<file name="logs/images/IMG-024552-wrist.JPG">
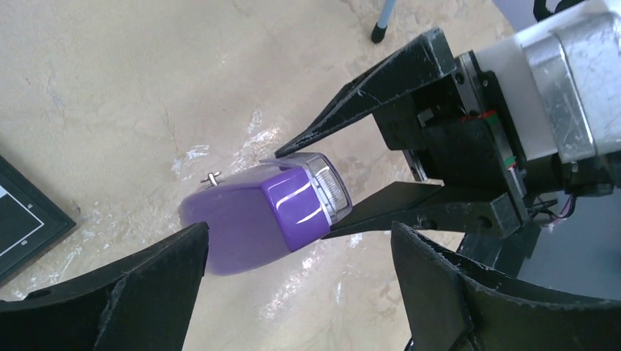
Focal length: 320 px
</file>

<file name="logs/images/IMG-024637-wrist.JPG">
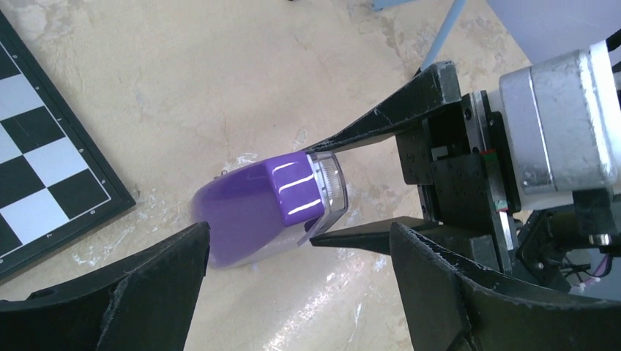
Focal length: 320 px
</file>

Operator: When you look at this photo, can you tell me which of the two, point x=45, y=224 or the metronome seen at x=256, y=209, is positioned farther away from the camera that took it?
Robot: Point x=45, y=224
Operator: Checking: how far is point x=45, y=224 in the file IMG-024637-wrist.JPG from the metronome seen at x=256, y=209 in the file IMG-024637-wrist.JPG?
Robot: 8.6 inches
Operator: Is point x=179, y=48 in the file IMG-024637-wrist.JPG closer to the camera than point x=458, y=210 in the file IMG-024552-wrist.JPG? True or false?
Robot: False
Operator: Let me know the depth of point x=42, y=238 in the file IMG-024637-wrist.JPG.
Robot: 10.5 inches
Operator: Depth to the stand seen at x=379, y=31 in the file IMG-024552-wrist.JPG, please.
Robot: 17.6 inches
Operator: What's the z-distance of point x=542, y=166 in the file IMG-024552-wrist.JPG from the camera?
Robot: 18.5 inches
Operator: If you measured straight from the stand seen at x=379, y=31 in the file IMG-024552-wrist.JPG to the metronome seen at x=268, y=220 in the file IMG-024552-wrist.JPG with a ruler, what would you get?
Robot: 15.2 inches
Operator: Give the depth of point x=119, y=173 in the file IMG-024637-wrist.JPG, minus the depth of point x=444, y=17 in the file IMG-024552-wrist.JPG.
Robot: -8.8 inches
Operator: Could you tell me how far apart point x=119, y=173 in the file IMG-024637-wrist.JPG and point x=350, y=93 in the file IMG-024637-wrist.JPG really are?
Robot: 12.1 inches
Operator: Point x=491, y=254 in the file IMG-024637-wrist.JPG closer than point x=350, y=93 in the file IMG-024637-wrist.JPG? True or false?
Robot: True
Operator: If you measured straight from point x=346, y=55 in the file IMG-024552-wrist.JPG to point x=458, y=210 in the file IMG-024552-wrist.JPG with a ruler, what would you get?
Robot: 13.1 inches
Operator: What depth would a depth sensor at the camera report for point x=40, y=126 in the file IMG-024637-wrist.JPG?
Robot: 11.2 inches
